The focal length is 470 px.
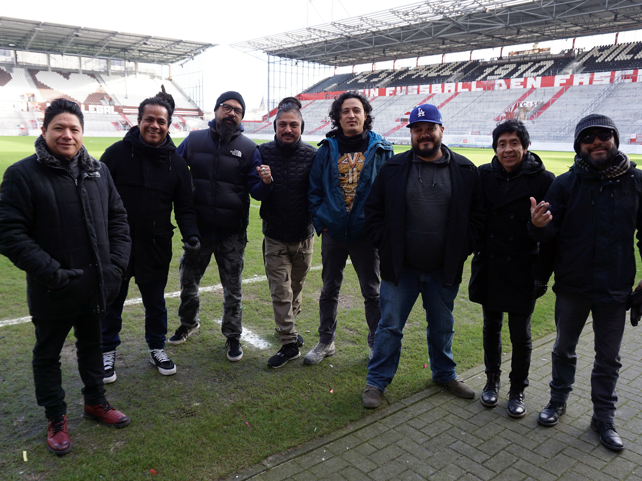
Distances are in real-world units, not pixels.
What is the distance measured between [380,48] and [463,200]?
54483 millimetres

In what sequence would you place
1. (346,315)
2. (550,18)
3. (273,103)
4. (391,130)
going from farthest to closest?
(273,103), (391,130), (550,18), (346,315)

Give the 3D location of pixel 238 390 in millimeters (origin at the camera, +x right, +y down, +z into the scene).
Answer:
(-625, 1143, 3628)

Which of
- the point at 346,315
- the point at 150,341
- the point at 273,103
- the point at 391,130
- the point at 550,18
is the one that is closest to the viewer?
the point at 150,341

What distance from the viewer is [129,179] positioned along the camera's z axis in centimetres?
366

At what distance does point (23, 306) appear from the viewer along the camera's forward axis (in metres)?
5.13

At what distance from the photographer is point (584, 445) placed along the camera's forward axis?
9.83 feet

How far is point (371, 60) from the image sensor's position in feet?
198

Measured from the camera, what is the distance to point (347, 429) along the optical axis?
10.3ft

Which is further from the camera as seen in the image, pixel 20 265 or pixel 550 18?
pixel 550 18

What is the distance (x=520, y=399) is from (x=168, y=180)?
124 inches

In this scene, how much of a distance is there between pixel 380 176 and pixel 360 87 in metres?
58.1

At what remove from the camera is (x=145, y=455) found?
2.83 metres

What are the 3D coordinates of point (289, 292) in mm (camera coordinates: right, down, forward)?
(-279, 457, 4174)

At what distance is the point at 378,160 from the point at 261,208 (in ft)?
3.63

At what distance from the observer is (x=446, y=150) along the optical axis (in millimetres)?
3485

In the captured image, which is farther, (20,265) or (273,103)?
(273,103)

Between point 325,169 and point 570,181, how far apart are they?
6.10 feet

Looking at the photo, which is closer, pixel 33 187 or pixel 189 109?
pixel 33 187

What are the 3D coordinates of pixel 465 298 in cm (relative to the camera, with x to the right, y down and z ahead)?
(178, 72, 579)

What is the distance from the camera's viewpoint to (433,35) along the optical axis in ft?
149

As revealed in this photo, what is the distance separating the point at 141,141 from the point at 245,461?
2416mm

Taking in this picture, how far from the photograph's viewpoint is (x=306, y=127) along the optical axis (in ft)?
173
